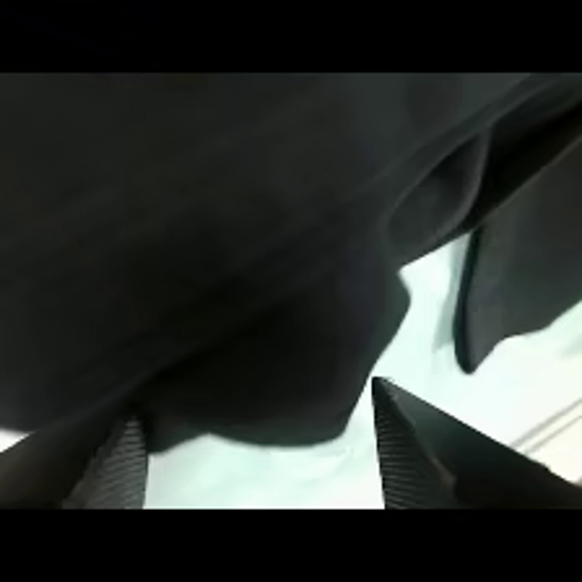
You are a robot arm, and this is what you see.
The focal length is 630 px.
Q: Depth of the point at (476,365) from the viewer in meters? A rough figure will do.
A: I'd estimate 0.28 m.
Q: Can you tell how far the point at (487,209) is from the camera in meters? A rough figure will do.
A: Its depth is about 0.22 m.
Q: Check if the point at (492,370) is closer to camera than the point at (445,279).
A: no
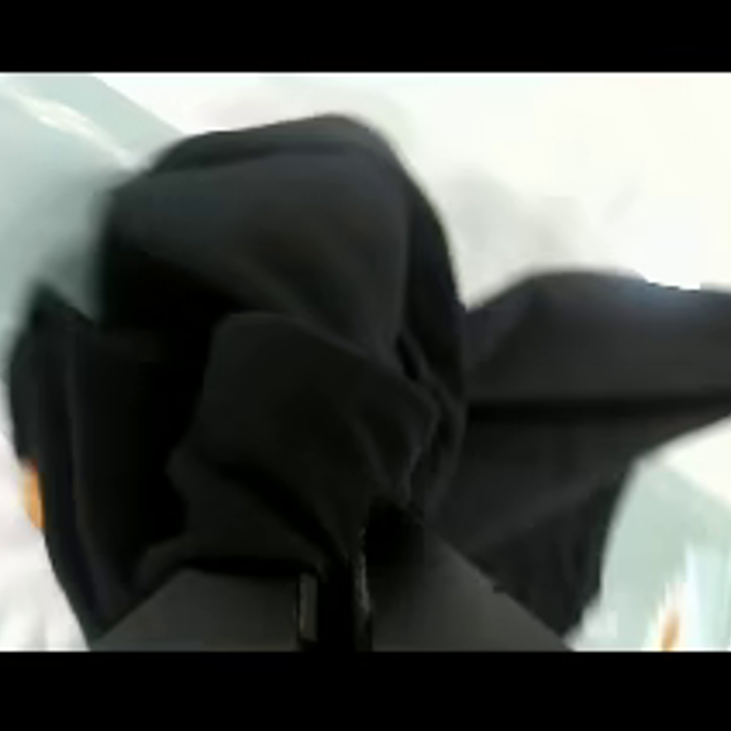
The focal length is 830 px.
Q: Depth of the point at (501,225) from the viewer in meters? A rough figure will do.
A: I'd estimate 0.46 m.
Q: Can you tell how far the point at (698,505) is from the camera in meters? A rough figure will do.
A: Its depth is about 0.73 m.
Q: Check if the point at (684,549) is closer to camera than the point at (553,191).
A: no
